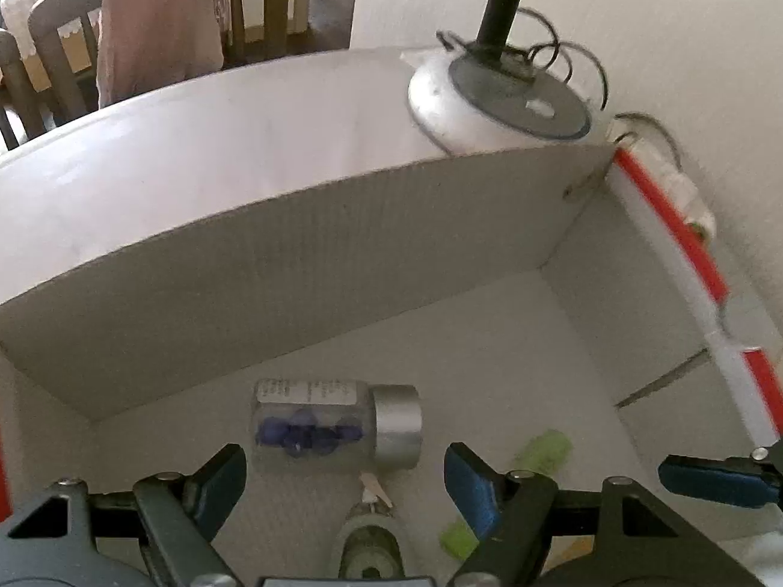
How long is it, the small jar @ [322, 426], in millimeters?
72 mm
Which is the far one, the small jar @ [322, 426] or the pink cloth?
the pink cloth
